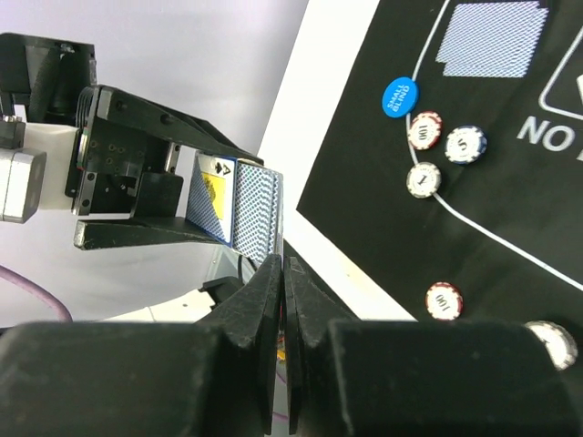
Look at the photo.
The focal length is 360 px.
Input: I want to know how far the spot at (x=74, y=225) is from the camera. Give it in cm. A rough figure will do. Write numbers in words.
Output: Sixty-five centimetres.
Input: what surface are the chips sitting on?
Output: a black mat with white printed lines
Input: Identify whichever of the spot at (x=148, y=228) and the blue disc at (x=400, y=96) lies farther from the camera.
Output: The blue disc at (x=400, y=96).
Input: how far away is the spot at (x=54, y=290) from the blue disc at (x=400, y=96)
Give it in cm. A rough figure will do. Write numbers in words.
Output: Seventy-one centimetres.
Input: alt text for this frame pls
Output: Wrist camera view of a second robot gripper holding patterned cards beside a black poker mat with chips on it.
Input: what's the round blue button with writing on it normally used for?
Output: It marks which player has to post the small blind in a poker hand.
